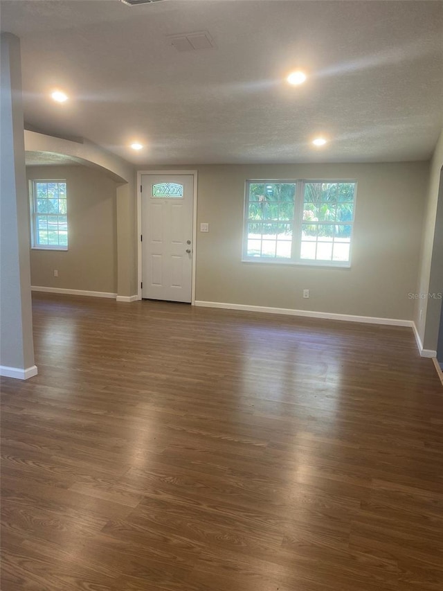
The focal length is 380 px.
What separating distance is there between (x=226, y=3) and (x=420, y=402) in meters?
3.19

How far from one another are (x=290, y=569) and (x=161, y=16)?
3276 mm

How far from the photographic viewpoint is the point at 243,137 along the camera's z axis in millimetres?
4754

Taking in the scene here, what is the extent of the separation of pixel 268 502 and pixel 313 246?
178 inches

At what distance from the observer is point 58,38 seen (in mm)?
3018

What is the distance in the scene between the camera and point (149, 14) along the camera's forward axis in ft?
8.50

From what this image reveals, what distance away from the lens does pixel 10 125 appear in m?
2.89

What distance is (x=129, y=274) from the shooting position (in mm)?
6609

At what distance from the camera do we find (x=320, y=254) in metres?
5.80

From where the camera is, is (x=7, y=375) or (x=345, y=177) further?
(x=345, y=177)

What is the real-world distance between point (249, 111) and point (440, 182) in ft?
6.91

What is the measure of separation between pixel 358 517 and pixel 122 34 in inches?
138

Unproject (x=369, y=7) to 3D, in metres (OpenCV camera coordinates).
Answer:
(0.94, -1.82, 2.37)

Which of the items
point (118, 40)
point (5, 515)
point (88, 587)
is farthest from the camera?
point (118, 40)

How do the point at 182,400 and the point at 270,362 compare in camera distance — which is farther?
the point at 270,362

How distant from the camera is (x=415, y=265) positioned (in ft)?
17.3

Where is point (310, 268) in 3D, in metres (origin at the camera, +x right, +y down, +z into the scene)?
(1.37, -0.42, 5.77)

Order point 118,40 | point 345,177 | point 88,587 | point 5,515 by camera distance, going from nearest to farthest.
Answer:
point 88,587, point 5,515, point 118,40, point 345,177

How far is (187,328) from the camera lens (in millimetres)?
4996

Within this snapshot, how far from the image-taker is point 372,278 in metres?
5.50

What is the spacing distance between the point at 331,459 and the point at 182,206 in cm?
500

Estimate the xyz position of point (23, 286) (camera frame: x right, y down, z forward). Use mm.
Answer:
(-1640, -74, 3105)

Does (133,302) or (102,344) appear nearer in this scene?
(102,344)
